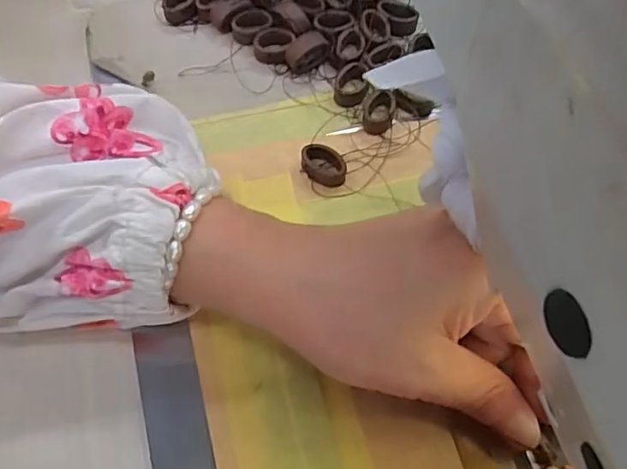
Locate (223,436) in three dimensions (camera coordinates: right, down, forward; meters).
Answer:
(-0.032, 0.073, 0.209)

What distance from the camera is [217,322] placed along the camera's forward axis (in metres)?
0.23

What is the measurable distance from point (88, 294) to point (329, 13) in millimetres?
185

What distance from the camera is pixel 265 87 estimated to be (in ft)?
0.93

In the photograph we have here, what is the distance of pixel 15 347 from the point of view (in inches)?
9.03

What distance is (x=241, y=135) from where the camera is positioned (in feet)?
0.88

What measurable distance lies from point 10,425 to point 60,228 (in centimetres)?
8.4

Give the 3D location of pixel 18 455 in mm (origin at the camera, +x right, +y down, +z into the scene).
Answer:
(-106, 80, 208)

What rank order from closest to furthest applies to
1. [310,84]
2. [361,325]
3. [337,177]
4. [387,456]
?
[361,325]
[387,456]
[337,177]
[310,84]

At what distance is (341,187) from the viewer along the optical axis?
0.26 metres

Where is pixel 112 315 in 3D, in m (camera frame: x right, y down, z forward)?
(-0.068, 0.028, 0.198)

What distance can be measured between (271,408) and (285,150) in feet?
0.37

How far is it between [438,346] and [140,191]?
0.11m

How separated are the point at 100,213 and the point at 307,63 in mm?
141

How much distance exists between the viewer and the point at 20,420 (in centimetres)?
21.4

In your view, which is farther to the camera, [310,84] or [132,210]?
[310,84]

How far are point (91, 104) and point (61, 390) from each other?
0.11 metres

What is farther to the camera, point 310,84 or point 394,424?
point 310,84

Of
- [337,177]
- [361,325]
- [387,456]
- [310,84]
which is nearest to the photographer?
[361,325]

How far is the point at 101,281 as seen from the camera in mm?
188

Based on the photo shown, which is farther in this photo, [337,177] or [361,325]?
[337,177]

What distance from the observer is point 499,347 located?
0.20 metres

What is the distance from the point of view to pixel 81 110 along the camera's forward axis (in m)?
0.18
